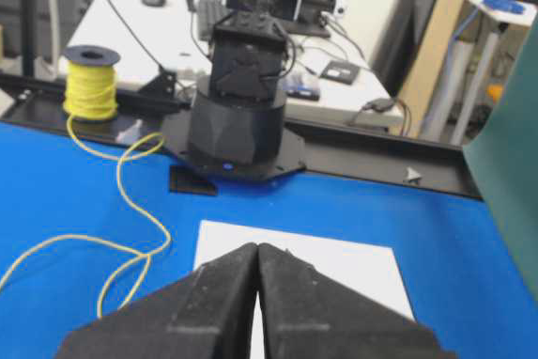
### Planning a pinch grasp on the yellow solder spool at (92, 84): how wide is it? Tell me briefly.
I'd put it at 6.4 cm.

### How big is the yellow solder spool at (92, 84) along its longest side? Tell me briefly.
10.2 cm or so.

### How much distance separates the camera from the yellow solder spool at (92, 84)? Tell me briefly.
Estimated at 78.8 cm.

